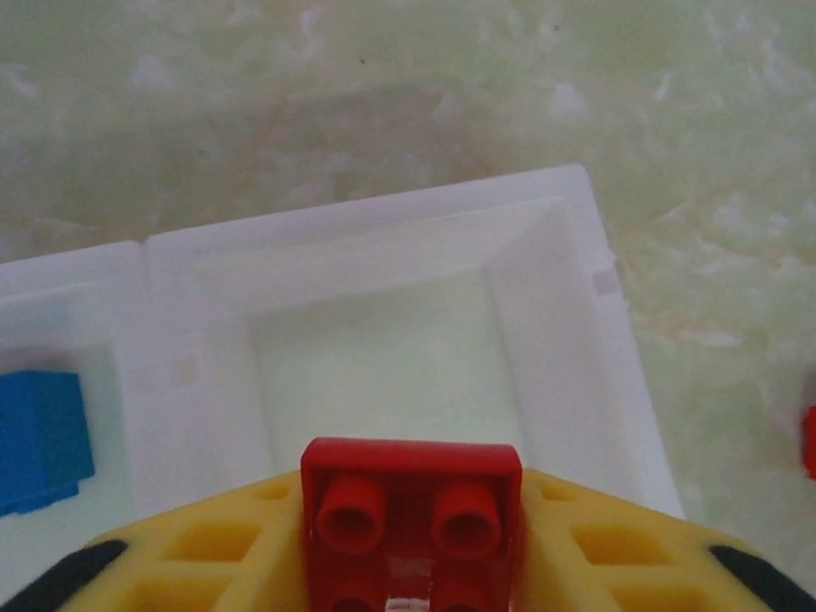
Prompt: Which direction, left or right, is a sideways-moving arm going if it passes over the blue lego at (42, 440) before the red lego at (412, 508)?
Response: right

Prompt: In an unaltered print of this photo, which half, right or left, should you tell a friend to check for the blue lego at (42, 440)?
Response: left

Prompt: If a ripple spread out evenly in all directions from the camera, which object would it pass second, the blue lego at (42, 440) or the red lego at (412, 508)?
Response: the blue lego

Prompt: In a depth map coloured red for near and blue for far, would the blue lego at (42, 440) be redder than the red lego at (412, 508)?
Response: no

